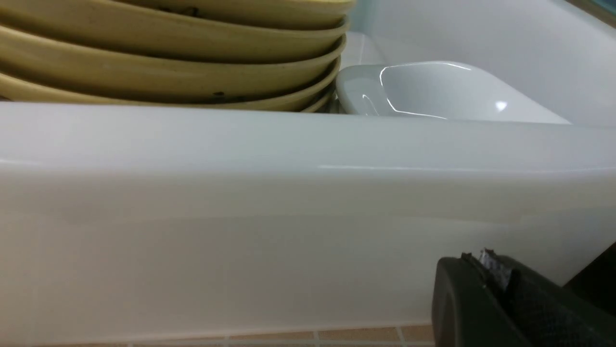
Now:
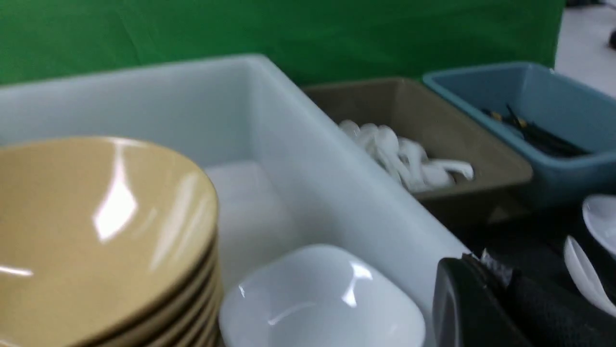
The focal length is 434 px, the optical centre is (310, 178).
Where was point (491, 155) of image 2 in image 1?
out of view
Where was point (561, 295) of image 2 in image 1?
on the gripper
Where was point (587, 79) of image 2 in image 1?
out of view
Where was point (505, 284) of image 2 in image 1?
on the gripper
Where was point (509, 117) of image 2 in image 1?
out of view
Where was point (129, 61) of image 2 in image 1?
out of view
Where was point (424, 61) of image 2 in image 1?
out of view
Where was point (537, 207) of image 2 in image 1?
out of view
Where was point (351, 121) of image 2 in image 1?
hidden
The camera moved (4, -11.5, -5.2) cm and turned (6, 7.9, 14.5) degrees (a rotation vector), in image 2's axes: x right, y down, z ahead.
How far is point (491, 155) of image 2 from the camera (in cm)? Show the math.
Same point in image 1: out of view, so can't triangulate
Estimated depth ≈ 55.7 cm
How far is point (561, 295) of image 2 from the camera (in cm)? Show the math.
Same point in image 1: it moves with the camera, so can't triangulate
Estimated depth ≈ 9.4 cm
